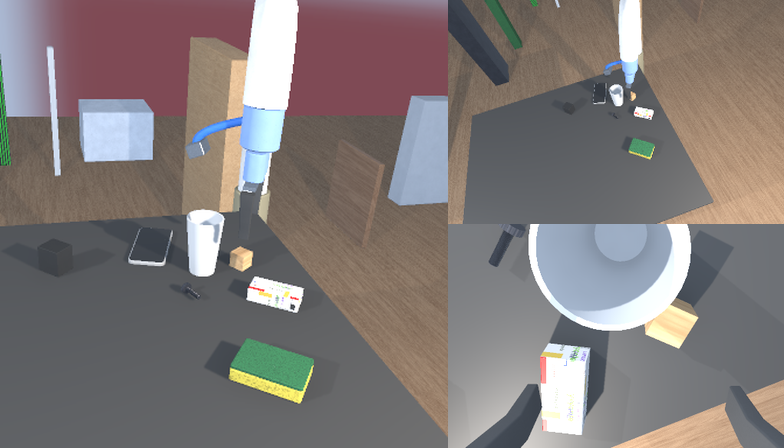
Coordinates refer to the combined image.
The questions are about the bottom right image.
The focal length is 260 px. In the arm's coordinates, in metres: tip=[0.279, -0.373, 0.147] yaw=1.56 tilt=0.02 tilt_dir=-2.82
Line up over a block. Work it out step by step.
Block: at (673, 323)
Where the gripper would land: (633, 323)
Error right in the image ≈ 0.032 m
Error up in the image ≈ 0.013 m
Image right, in the arm's axes = (cos(yaw), sin(yaw)) = (cos(1.56), sin(1.56)) = (0.011, 1.000)
Image up, in the arm's axes = (-sin(yaw), cos(yaw)) = (-1.000, 0.011)
Move = error right × image right + error up × image up = 0.032 × (0.011, 1.000) + 0.013 × (-1.000, 0.011) = (-0.013, 0.032) m
Target = tip + move = (0.279, -0.373) + (-0.013, 0.032) = (0.266, -0.341) m
Length of the move = √((-0.013)² + 0.032²) = 0.035 m
Lined up to begin with (within 0.02 m)? 0.035 ≥ 0.02, so no
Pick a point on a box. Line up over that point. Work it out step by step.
Box: at (564, 387)
Where the gripper would land: (633, 323)
Error right in the image ≈ -0.063 m
Error up in the image ≈ -0.054 m
Image right, in the arm's axes = (cos(yaw), sin(yaw)) = (cos(1.56), sin(1.56)) = (0.011, 1.000)
Image up, in the arm's axes = (-sin(yaw), cos(yaw)) = (-1.000, 0.011)
Move = error right × image right + error up × image up = -0.063 × (0.011, 1.000) + (-0.054) × (-1.000, 0.011) = (0.053, -0.064) m
Target = tip + move = (0.279, -0.373) + (0.053, -0.064) = (0.332, -0.437) m
Length of the move = √(0.053² + (-0.064)²) = 0.083 m
Lined up to begin with (within 0.02 m)? 0.083 ≥ 0.02, so no
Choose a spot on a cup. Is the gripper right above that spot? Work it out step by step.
Cup: at (609, 246)
Where the gripper would land: (633, 323)
Error right in the image ≈ -0.020 m
Error up in the image ≈ 0.069 m
Image right, in the arm's axes = (cos(yaw), sin(yaw)) = (cos(1.56), sin(1.56)) = (0.011, 1.000)
Image up, in the arm's axes = (-sin(yaw), cos(yaw)) = (-1.000, 0.011)
Move = error right × image right + error up × image up = -0.020 × (0.011, 1.000) + 0.069 × (-1.000, 0.011) = (-0.069, -0.019) m
Target = tip + move = (0.279, -0.373) + (-0.069, -0.019) = (0.210, -0.392) m
Length of the move = √((-0.069)² + (-0.019)²) = 0.072 m
Lined up (within 0.02 m)? 0.072 ≥ 0.02, so no
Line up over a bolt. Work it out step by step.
Bolt: at (506, 237)
Where the gripper would land: (633, 323)
Error right in the image ≈ -0.098 m
Error up in the image ≈ 0.078 m
Image right, in the arm's axes = (cos(yaw), sin(yaw)) = (cos(1.56), sin(1.56)) = (0.011, 1.000)
Image up, in the arm's axes = (-sin(yaw), cos(yaw)) = (-1.000, 0.011)
Move = error right × image right + error up × image up = -0.098 × (0.011, 1.000) + 0.078 × (-1.000, 0.011) = (-0.079, -0.097) m
Target = tip + move = (0.279, -0.373) + (-0.079, -0.097) = (0.200, -0.470) m
Length of the move = √((-0.079)² + (-0.097)²) = 0.125 m
Lined up to begin with (within 0.02 m)? 0.125 ≥ 0.02, so no
